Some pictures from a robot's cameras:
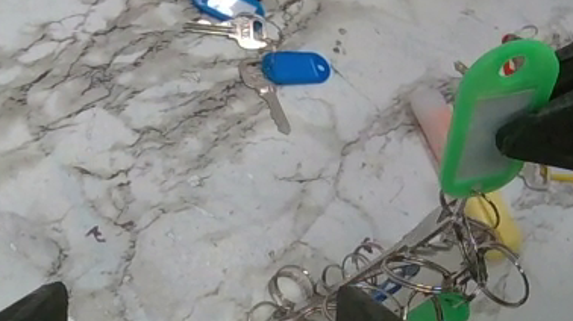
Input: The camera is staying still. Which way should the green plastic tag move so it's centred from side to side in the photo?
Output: left
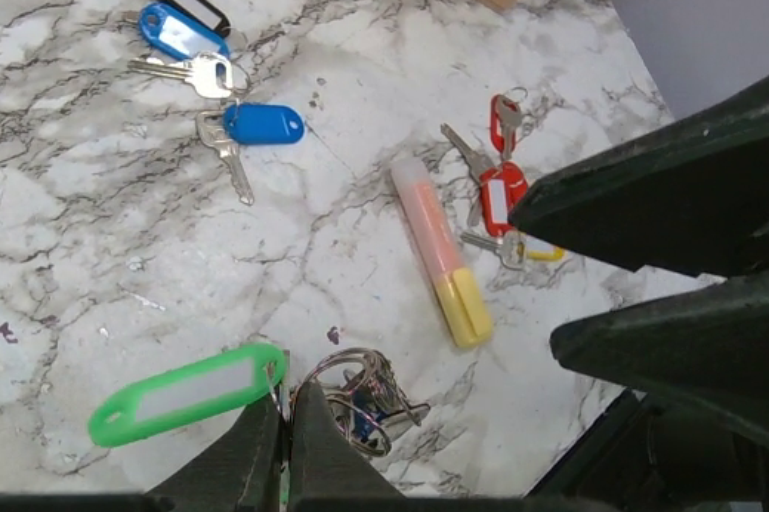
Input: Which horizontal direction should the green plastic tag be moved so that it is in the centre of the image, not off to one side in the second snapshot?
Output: right
